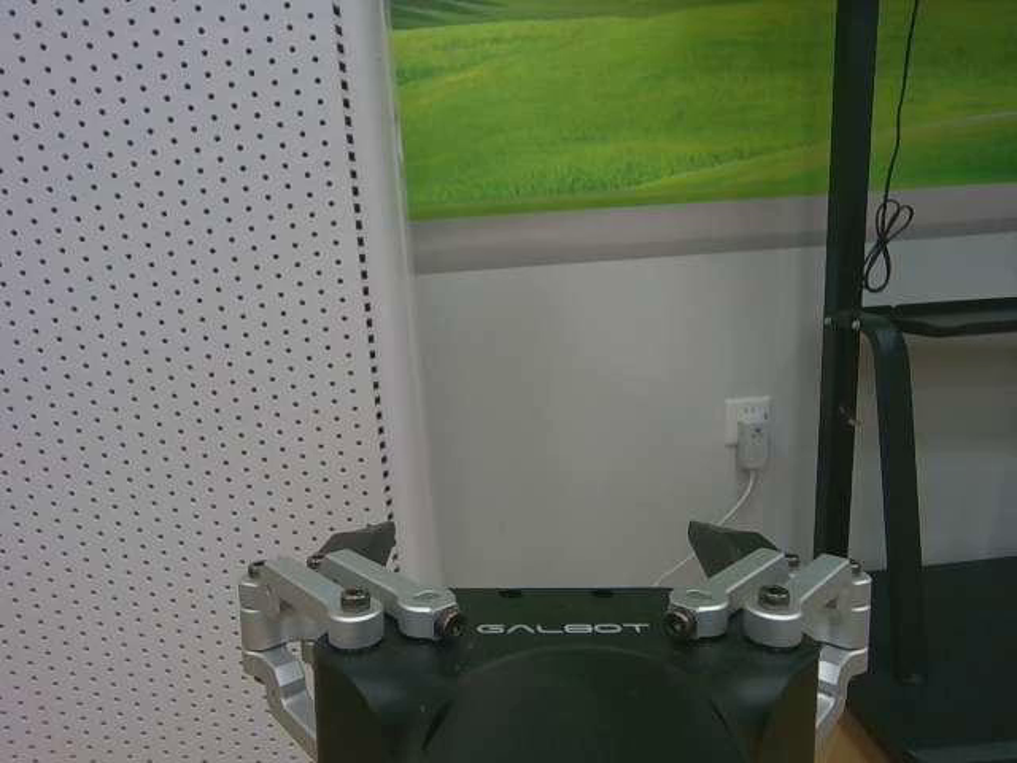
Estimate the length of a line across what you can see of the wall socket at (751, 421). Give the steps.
True span ≈ 7.8 cm
Opposite edges: (725, 421), (769, 421)
Span in the image = 769 − 725 = 44 px
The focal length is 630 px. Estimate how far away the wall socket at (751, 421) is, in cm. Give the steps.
Depth = focal length × true span ÷ span in the image = 630 × 7.8 ÷ 44 = 111.7 cm
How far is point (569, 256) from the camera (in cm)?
103.5
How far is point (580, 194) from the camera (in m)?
1.015
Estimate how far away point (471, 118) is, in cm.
97.6
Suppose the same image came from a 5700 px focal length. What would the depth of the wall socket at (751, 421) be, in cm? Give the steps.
Depth = focal length × true span ÷ span in the image = 5700 × 7.8 ÷ 44 = 1010.5 cm
